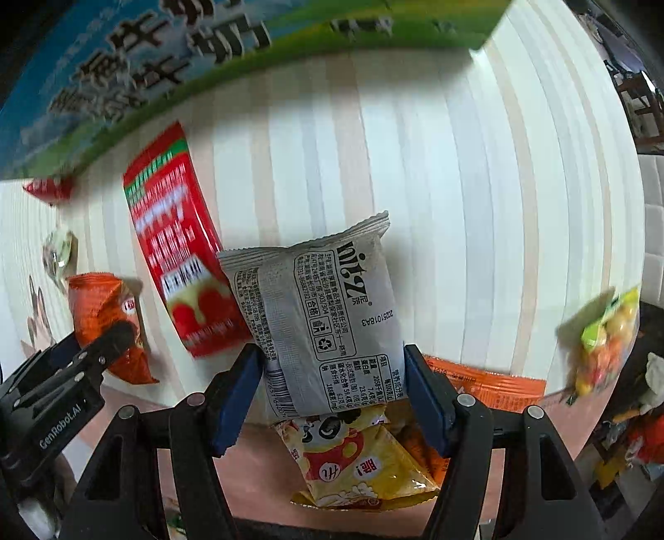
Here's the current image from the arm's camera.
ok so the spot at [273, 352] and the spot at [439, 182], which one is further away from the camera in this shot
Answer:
spot at [439, 182]
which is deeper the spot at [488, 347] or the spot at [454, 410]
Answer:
spot at [488, 347]
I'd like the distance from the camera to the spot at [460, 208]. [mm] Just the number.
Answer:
138
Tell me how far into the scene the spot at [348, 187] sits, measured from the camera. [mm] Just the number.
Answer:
140
